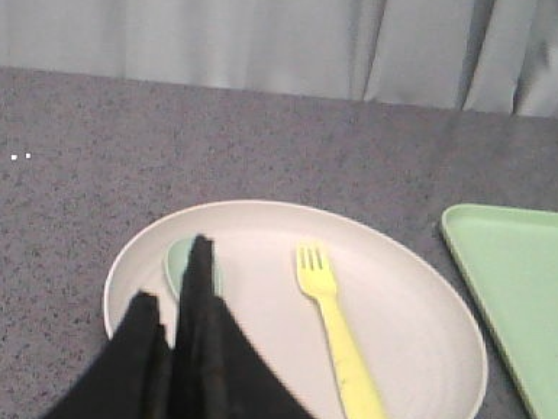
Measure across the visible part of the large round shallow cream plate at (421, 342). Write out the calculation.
Actual span ≈ 22.4 cm
Edges: (142, 232), (480, 402)
Span in the image = √((480 − 142)² + (402 − 232)²) = 378 px
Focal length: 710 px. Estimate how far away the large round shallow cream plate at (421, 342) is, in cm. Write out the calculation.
Distance from the camera = focal length × actual span ÷ span in the image = 710 × 22.4 ÷ 378 = 42.1 cm
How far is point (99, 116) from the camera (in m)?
0.67
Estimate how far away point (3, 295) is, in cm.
45.6
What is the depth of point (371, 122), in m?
0.72
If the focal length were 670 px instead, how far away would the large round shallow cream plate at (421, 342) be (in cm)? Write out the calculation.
Distance from the camera = focal length × actual span ÷ span in the image = 670 × 22.4 ÷ 378 = 39.7 cm
